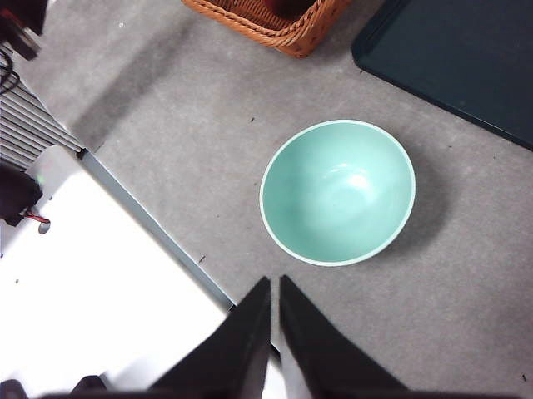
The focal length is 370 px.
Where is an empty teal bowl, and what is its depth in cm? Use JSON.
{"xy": [338, 190], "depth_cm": 34.3}
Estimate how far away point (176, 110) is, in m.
0.453
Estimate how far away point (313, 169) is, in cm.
34.2
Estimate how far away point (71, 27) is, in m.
0.596
